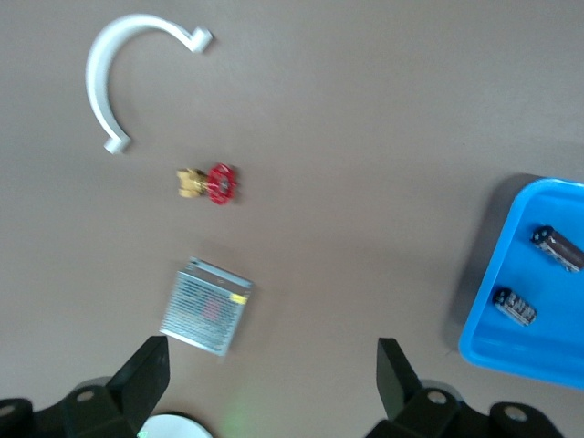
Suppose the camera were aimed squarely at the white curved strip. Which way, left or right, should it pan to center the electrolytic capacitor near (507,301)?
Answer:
right
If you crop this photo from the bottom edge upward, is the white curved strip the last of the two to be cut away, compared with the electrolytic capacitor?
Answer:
yes
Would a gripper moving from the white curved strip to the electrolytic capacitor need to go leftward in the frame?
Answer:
no
